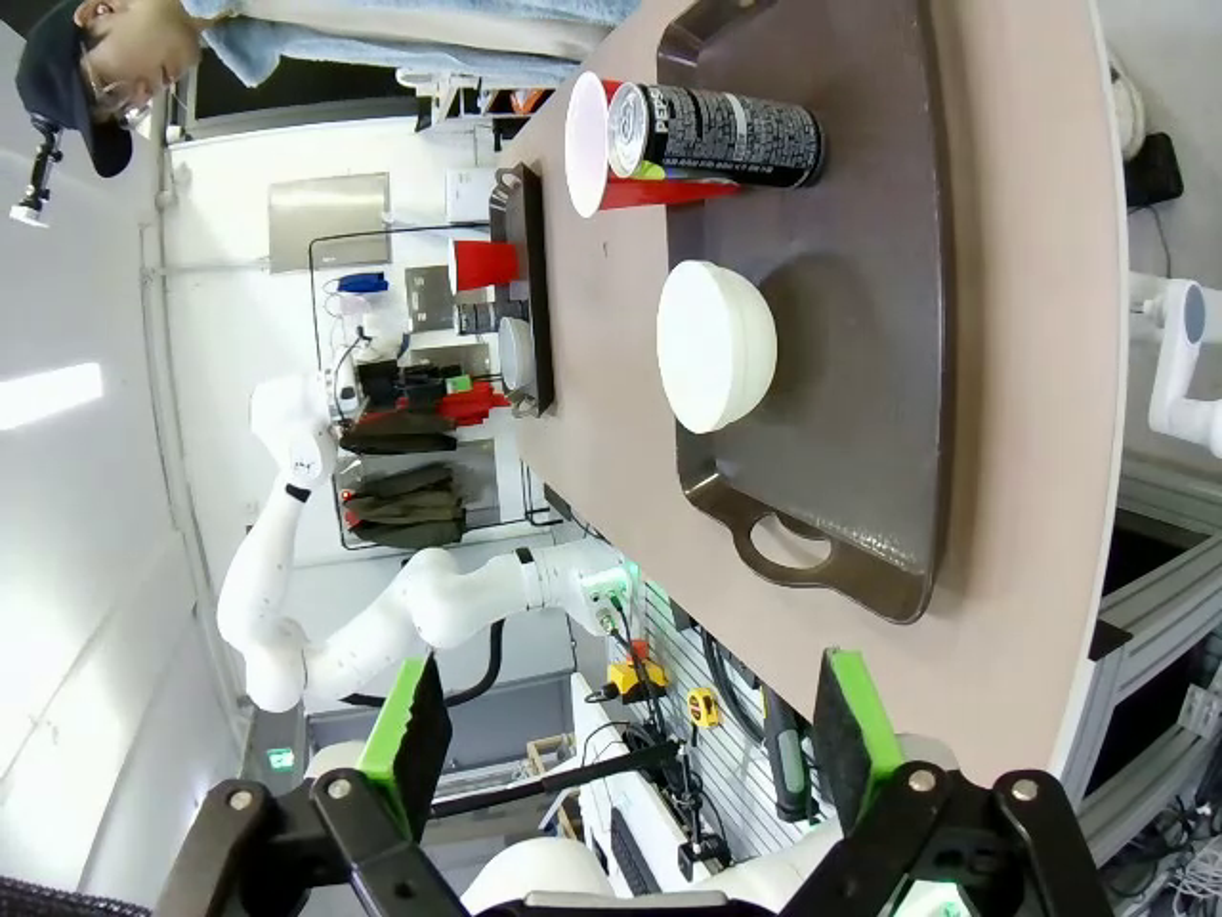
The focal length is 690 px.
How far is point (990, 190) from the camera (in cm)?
26.0
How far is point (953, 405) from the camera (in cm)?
30.3
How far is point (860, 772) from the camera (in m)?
0.100
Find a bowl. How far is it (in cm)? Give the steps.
Pixel: (716, 346)
Opposite edges: (716, 266), (716, 430)
Span in pixels = 430 - 266 = 164 px
Actual span ≈ 10.1 cm
Distance from the camera = focal length · actual span / span in pixels = 690 · 10.1 / 164 = 42.5 cm
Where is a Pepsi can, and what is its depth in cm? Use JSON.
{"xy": [716, 136], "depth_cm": 32.5}
